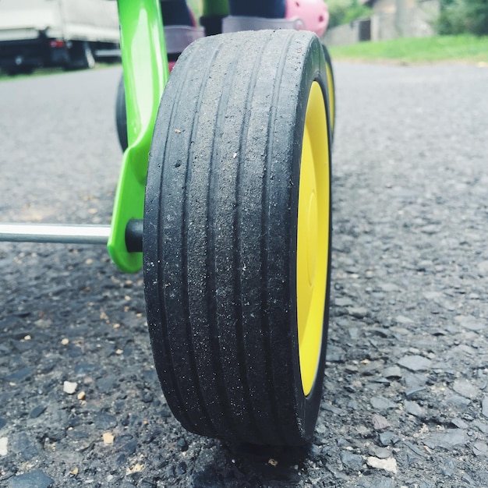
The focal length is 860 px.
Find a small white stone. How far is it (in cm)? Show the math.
Position in the image: (383, 464)
Edge pixels: (366, 460), (396, 466)
Span in the image = √((396 − 366)² + (466 − 460)²) = 31 px
True span ≈ 1.3 cm
Distance = focal length × true span / span in the image = 860 × 1.3 / 31 = 36.1 cm
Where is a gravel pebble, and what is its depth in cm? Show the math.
Position in the image: (415, 362)
Edge pixels: (398, 361), (430, 364)
Span in the image = √((430 − 398)² + (364 − 361)²) = 32 px
True span ≈ 1.6 cm
Distance = focal length × true span / span in the image = 860 × 1.6 / 32 = 43.0 cm
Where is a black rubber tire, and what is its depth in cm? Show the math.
Position in the image: (233, 236)
Edge pixels: (233, 442), (236, 33)
Span in the image = √((236 − 233)² + (442 − 33)²) = 409 px
True span ≈ 15.5 cm
Distance = focal length × true span / span in the image = 860 × 15.5 / 409 = 32.6 cm
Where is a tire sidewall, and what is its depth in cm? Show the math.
Position in the image: (305, 88)
Edge pixels: (308, 437), (317, 38)
Span in the image = √((317 − 308)² + (437 − 38)²) = 399 px
True span ≈ 16.6 cm
Distance = focal length × true span / span in the image = 860 × 16.6 / 399 = 35.8 cm
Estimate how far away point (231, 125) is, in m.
0.328
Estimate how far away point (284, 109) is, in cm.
32.6
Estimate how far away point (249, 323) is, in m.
0.320
